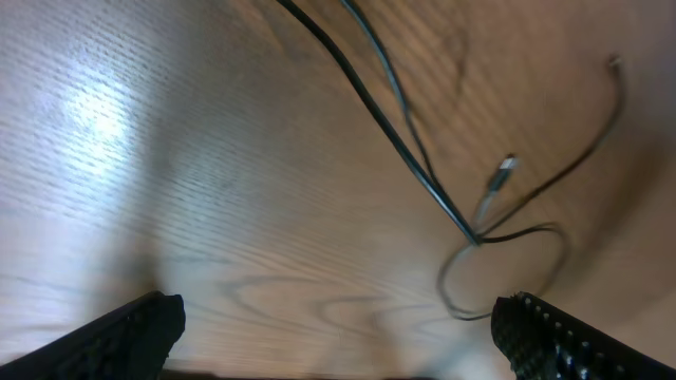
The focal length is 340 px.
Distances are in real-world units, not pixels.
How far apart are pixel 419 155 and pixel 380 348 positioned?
1.144 feet

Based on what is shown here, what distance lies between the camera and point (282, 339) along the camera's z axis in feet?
1.379

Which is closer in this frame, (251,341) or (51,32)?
(51,32)

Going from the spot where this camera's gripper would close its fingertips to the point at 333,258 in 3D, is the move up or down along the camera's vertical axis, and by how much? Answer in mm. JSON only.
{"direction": "down", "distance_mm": 36}

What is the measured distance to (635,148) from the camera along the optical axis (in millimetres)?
407

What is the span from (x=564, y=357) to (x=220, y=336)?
374 millimetres

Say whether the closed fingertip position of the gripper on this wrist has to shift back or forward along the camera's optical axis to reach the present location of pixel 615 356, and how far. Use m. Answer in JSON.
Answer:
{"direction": "back", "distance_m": 0.033}

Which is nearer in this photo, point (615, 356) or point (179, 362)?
point (615, 356)

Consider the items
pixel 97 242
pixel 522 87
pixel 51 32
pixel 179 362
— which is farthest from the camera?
pixel 179 362

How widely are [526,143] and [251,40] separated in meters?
0.277

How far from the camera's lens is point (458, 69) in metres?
0.264

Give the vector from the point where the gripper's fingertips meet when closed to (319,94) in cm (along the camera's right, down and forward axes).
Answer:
(-1.4, -10.1, 14.6)

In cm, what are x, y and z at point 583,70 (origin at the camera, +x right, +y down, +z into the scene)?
(21.8, -10.8, 30.4)

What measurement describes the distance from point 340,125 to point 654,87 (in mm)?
338

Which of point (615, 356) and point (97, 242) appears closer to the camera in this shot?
point (615, 356)

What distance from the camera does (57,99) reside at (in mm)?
194

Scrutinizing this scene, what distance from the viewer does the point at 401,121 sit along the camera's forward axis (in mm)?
278

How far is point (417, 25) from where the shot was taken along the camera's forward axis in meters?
0.233

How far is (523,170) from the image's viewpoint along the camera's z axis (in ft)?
1.195

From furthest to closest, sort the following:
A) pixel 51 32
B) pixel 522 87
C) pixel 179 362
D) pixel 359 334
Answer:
pixel 359 334 > pixel 179 362 > pixel 522 87 > pixel 51 32

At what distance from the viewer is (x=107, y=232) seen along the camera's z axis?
0.255 metres

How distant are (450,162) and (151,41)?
0.254m

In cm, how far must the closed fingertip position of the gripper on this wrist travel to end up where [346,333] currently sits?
39.7

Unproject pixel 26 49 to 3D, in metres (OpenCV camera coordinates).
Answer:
(-0.162, -0.073, 0.176)

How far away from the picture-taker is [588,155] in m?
0.386

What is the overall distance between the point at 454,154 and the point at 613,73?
0.168 metres

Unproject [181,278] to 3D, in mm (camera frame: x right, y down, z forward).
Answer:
(-143, 79, 307)
